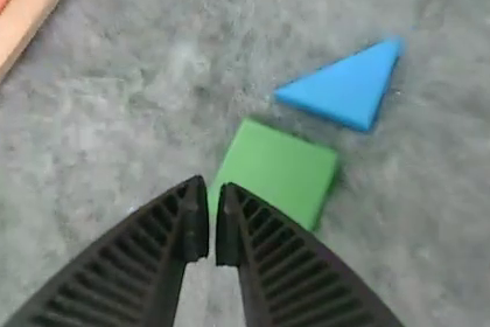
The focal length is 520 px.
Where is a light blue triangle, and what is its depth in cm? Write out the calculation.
Pixel: (342, 84)
Edge pixels: (335, 63), (365, 131)
Size in the image = √((365 - 335)² + (131 - 63)²) = 74 px
Physical size ≈ 2.5 cm
Distance from the camera = focal length · physical size / size in the image = 520 · 2.5 / 74 = 17.6 cm
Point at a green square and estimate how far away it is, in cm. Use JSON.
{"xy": [278, 171], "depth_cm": 18.1}
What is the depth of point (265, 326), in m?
0.09
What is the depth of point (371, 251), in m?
0.19
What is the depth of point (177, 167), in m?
0.18
